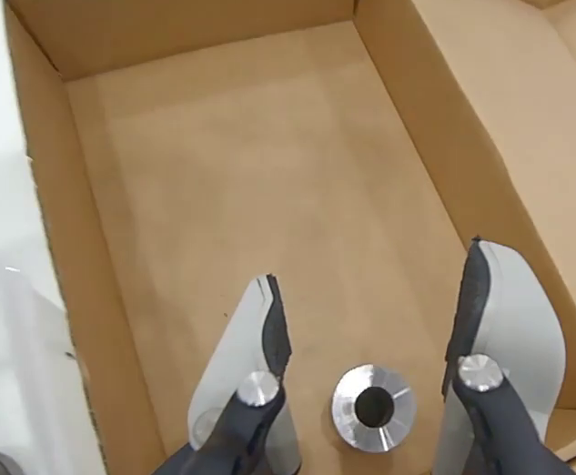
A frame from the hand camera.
[request] How much distance separates the camera from the spot at pixel [380, 9]?
(1) 11 in
(2) 8 in
[reply] 1
[request] How much distance separates the camera from the spot at pixel [94, 208]?
(1) 11 in
(2) 7 in
[reply] 1
[request] How much distance separates the camera from the spot at pixel [308, 320]?
(1) 5 in
(2) 3 in
(3) 10 in
[reply] 3
[request] How much distance separates the camera from the spot at pixel [443, 199]?
(1) 22 in
(2) 11 in
[reply] 2
[request] How much distance separates the camera from the spot at pixel [490, 158]?
(1) 4 in
(2) 9 in
(3) 17 in
(4) 2 in
[reply] 2
[request] How much distance separates the camera from the spot at pixel [29, 448]?
(1) 9 in
(2) 14 in
(3) 6 in
(4) 4 in
[reply] 1
